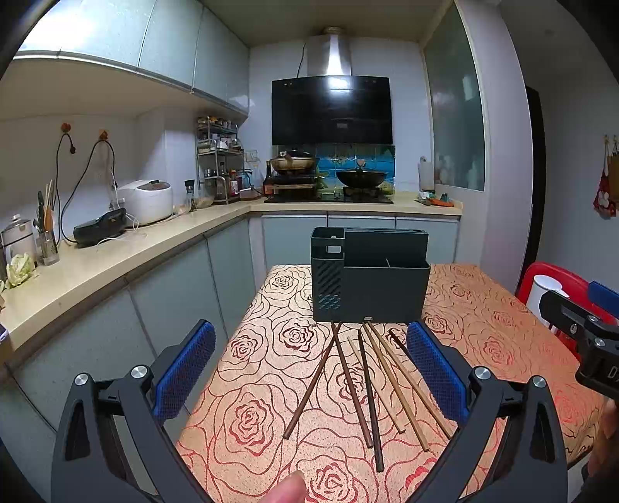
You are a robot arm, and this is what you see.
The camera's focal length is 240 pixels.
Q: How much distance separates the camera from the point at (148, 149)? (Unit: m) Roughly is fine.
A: 1.03 m
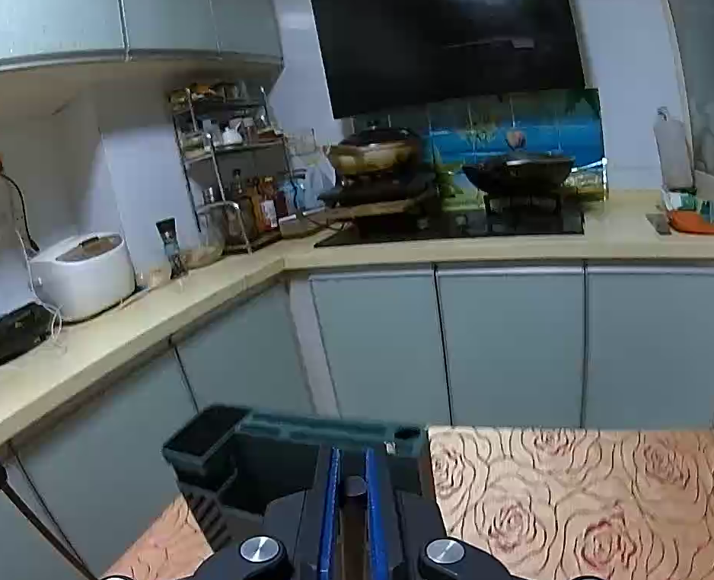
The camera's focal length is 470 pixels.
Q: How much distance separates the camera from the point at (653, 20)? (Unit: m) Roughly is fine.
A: 1.10 m
